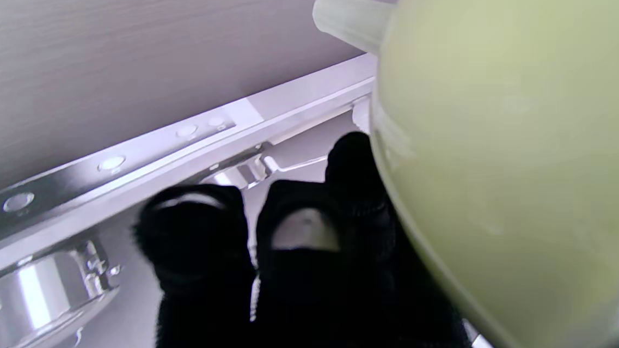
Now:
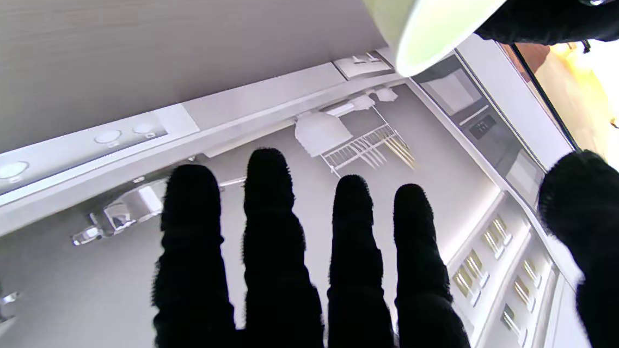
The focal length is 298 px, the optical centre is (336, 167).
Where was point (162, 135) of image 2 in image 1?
[231, 127]
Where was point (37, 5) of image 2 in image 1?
[124, 0]
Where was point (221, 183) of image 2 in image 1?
[285, 169]
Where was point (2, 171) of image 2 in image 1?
[106, 164]
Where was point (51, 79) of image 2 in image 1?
[138, 74]
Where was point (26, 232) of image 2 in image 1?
[125, 215]
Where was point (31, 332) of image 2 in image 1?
[132, 301]
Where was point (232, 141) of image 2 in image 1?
[294, 128]
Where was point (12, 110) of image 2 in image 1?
[111, 106]
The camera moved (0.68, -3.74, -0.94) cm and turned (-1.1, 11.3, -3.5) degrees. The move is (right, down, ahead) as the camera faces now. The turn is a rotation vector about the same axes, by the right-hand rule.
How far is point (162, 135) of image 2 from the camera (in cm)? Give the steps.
In image 1: (231, 127)
Lens distortion: small
With the camera's turn undone = (231, 127) rotated by (1.1, -11.3, 3.5) degrees = (162, 108)
Shift in y = 108 - 135 = -27 px
Pixels from centre = 108 - 167 = -59 px
Depth = (focal length * move down - pixels from centre * move ahead) / shift = (298 * (-3.74) - (-59) * (-0.94)) / (-27) = (-1114.52 - 55.46) / (-27) = -1169.98 / (-27) = 43.3 cm
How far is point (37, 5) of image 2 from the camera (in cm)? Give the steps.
In image 1: (124, 0)
Lens distortion: too large to triangulate
Depth by eye: about 21.4 cm
